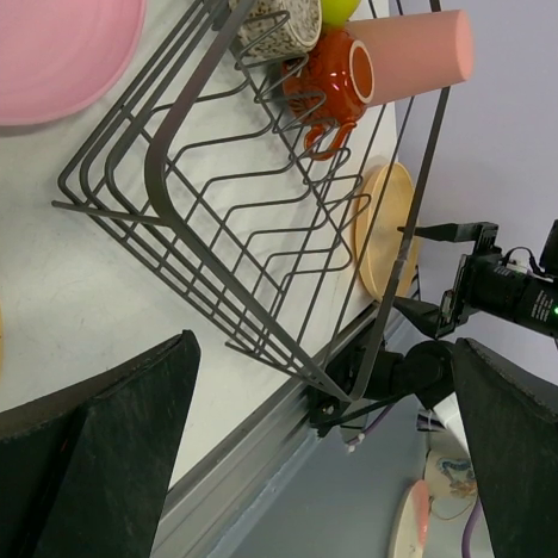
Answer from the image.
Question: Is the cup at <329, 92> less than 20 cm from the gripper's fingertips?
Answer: No

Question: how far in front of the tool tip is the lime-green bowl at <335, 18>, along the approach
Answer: 35.5 cm more.

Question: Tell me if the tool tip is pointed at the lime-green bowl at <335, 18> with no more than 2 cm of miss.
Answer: No

